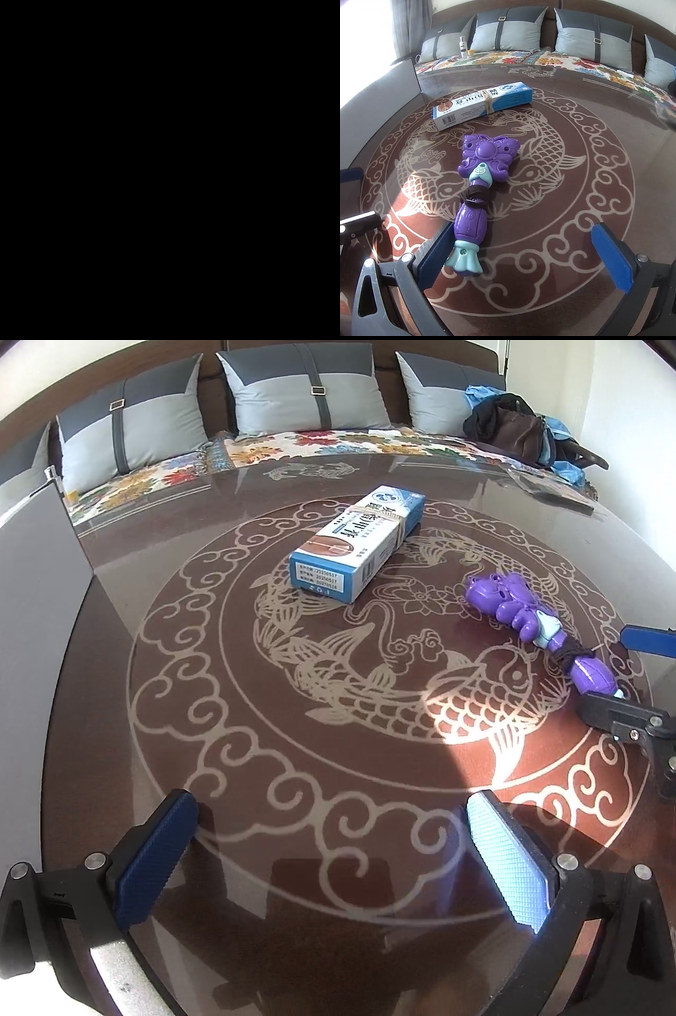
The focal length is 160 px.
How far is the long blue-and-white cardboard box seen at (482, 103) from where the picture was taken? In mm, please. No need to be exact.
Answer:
195
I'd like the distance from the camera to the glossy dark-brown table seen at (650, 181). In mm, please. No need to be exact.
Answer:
124
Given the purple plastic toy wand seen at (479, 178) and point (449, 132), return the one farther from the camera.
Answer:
point (449, 132)
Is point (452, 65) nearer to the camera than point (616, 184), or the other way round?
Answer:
point (616, 184)
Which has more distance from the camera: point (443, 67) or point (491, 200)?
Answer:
point (443, 67)
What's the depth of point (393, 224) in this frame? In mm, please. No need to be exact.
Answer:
119
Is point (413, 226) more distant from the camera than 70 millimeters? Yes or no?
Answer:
yes
